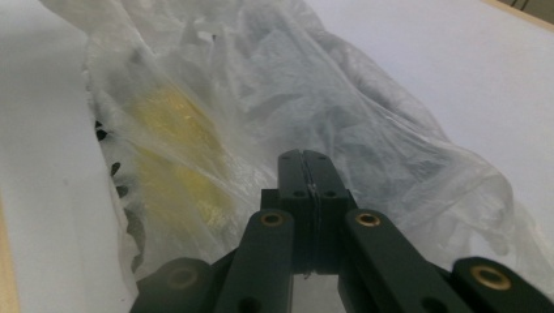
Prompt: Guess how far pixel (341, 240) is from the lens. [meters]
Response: 0.08 metres

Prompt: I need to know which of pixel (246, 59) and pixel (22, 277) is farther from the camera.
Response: Pixel (246, 59)

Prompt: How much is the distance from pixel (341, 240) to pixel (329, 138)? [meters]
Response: 0.13 metres

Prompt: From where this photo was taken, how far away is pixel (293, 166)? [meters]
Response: 0.10 metres

